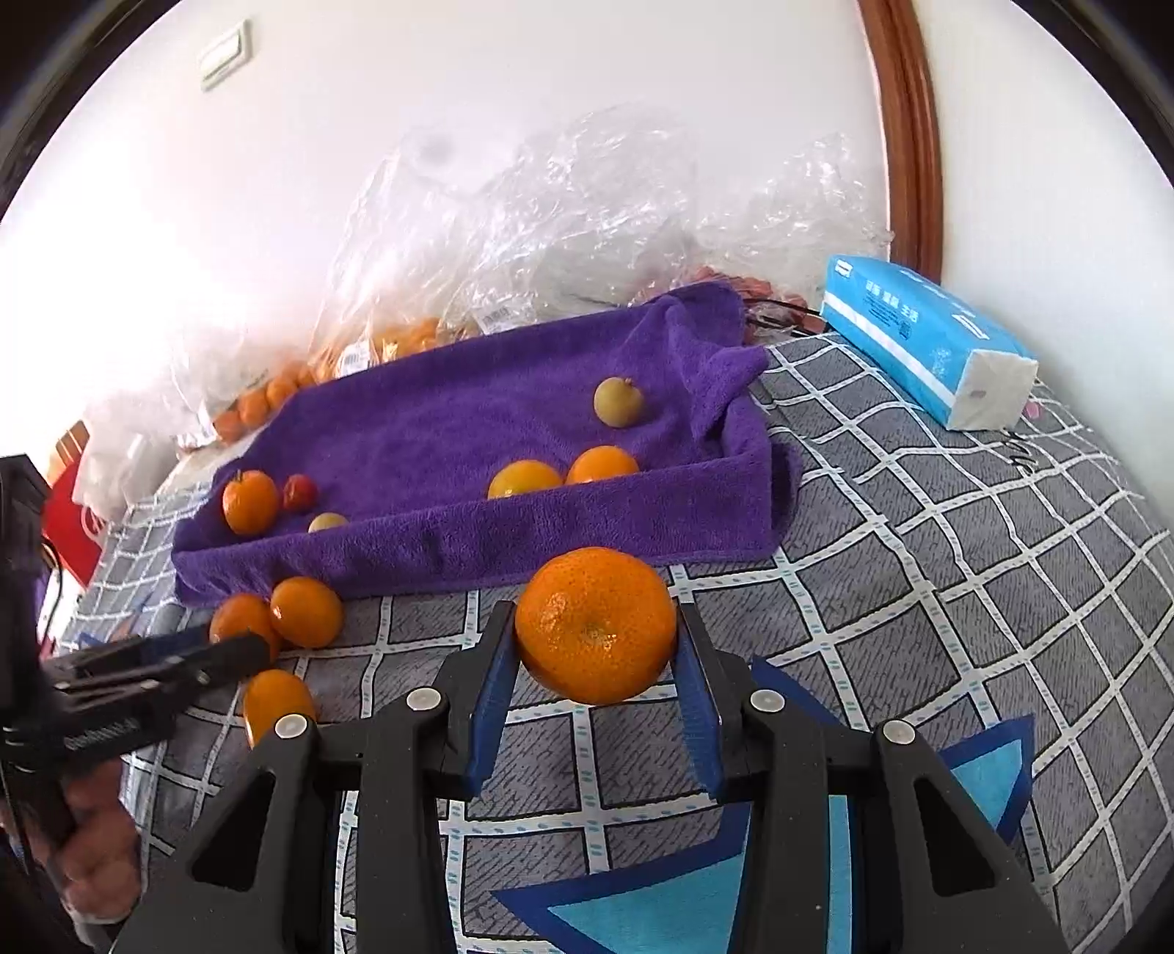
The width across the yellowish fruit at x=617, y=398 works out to 0.027 m.
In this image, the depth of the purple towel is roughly 0.282 m.
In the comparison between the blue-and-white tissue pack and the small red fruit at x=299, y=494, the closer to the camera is the blue-and-white tissue pack.
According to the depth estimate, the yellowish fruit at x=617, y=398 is 0.241 m from the camera.
